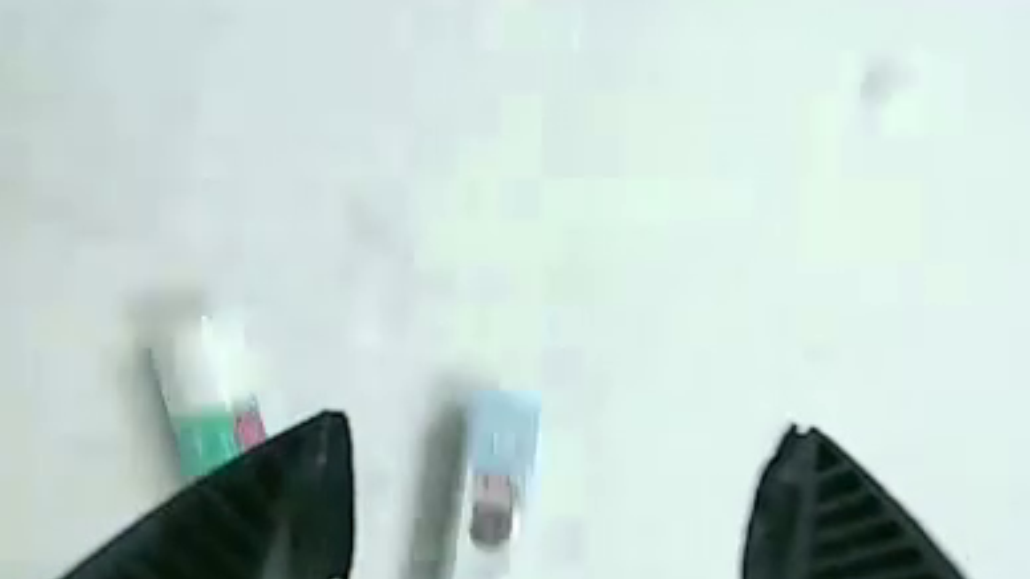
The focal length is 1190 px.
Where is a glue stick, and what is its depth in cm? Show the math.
Pixel: (203, 394)
Edge pixels: (165, 403), (250, 381)
Span in pixels = sqrt((250 - 165)**2 + (403 - 381)**2) = 88 px
True span ~ 2.4 cm
Depth = focal length * true span / span in pixels = 1190 * 2.4 / 88 = 32.5 cm
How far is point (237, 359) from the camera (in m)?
0.340
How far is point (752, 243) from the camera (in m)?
0.401
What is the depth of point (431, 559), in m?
0.339
